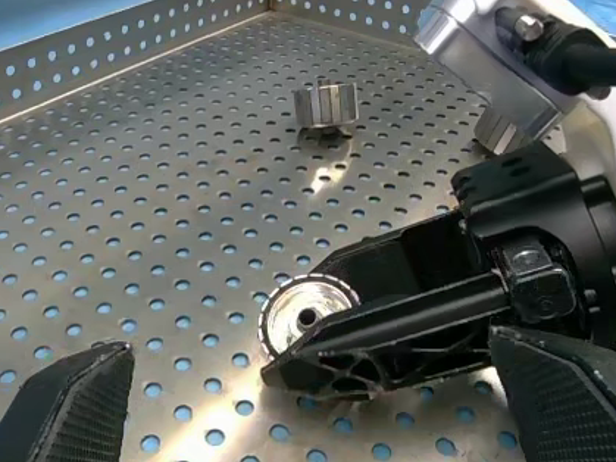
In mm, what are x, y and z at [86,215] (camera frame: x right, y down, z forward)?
(-105, -7, 268)

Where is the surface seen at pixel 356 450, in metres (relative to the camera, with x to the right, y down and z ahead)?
(0.015, 0.069, 0.178)

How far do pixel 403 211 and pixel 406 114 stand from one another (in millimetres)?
101

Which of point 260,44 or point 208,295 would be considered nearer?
point 208,295

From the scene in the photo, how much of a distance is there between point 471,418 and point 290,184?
150 mm

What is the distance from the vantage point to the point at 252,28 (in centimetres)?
47.3

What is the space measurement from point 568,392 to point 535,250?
6.6 centimetres

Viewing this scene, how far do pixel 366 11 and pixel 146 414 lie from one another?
0.367 meters

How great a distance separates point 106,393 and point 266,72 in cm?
34.1

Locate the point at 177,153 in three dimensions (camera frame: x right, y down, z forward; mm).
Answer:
(-72, -42, 316)

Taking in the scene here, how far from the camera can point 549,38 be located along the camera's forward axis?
0.126m

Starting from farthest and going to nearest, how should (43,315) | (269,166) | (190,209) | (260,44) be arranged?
(260,44) → (269,166) → (190,209) → (43,315)

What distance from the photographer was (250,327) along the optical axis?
0.714ft

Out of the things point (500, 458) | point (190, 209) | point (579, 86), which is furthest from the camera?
point (190, 209)

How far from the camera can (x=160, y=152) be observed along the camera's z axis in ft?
1.038

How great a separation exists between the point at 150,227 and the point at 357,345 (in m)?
0.141

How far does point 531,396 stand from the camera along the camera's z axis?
9.5 centimetres

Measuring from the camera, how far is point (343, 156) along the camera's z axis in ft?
1.055

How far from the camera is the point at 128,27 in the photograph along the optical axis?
1.285 feet

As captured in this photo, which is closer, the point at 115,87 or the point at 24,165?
the point at 24,165

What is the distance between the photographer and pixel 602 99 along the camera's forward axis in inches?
5.33

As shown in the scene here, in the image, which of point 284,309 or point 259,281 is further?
point 259,281

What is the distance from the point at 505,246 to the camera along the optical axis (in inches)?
5.90
